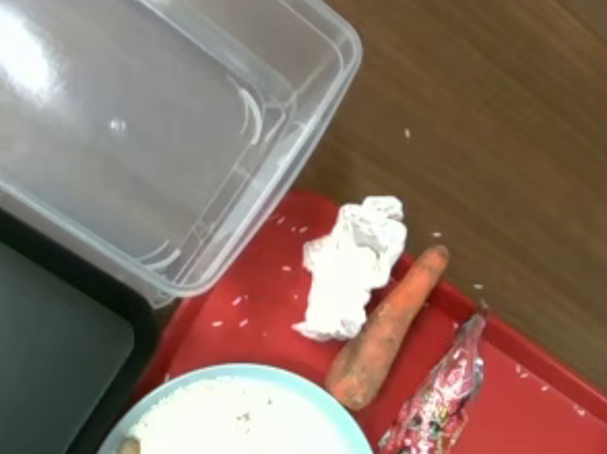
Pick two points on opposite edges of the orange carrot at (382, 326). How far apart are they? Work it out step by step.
Actual size ~ 11.9 cm
Endpoints: (341, 404), (424, 251)
Size in pixels = sqrt((424 - 341)**2 + (404 - 251)**2) = 174 px
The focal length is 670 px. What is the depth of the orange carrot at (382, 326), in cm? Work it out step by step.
Depth = focal length * actual size / size in pixels = 670 * 11.9 / 174 = 45.8 cm
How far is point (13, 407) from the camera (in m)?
0.375
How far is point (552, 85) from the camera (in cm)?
56.5
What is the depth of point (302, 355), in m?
0.443
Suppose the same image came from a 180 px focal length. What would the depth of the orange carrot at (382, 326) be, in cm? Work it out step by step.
Depth = focal length * actual size / size in pixels = 180 * 11.9 / 174 = 12.3 cm
